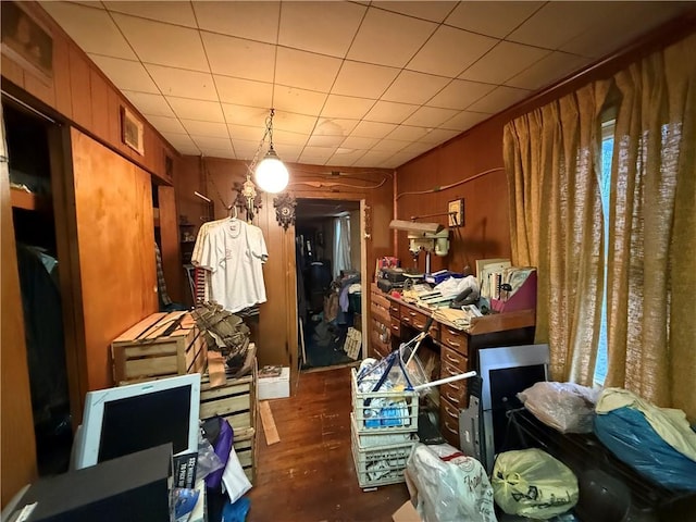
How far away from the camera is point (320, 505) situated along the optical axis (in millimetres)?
1673

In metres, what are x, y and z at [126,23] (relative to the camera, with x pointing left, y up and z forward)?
(0.93, 1.00, 1.19)

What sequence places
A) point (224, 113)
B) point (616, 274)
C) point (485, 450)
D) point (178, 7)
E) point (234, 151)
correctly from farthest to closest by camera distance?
point (234, 151) > point (224, 113) > point (485, 450) > point (616, 274) > point (178, 7)

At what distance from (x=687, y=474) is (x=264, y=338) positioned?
3209 millimetres

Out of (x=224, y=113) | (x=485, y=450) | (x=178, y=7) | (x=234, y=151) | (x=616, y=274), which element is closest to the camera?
(x=178, y=7)

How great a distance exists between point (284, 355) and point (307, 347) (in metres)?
0.91

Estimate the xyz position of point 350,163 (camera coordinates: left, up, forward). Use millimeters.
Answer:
(-33, 1190, 3457)

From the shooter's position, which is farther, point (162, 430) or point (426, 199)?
point (426, 199)

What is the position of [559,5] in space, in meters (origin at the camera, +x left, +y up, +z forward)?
(-0.85, 1.02, 1.13)

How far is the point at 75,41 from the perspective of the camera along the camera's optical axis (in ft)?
4.26

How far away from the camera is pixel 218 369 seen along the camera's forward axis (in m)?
1.83

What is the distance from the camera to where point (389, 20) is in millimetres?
1190

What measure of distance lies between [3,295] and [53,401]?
2.88 feet

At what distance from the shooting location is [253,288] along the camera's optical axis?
114 inches

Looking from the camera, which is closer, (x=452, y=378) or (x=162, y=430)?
(x=162, y=430)

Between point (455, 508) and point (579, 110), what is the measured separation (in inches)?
84.4

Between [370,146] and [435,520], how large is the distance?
282cm

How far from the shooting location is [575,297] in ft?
5.27

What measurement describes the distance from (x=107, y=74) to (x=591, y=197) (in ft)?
8.95

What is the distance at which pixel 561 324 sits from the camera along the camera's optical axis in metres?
1.71

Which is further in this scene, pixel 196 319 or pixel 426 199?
pixel 426 199

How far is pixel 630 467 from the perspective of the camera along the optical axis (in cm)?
115

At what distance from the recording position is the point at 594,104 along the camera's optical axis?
1.46 m
